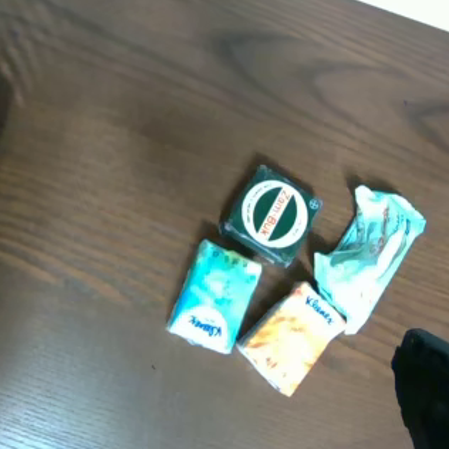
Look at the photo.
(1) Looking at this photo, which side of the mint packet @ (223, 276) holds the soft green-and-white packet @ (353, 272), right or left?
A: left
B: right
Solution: B
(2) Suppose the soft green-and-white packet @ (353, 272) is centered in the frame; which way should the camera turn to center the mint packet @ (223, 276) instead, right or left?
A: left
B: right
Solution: A
